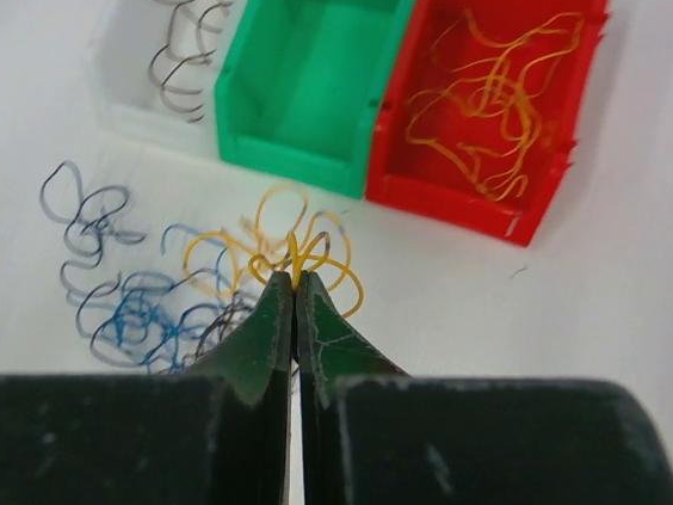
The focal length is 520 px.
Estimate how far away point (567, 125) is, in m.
0.316
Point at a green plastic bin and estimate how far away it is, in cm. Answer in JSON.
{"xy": [301, 84], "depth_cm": 44.4}
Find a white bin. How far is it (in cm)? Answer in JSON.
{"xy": [136, 112], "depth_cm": 42.9}
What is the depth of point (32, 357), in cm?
45.3
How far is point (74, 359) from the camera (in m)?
0.444
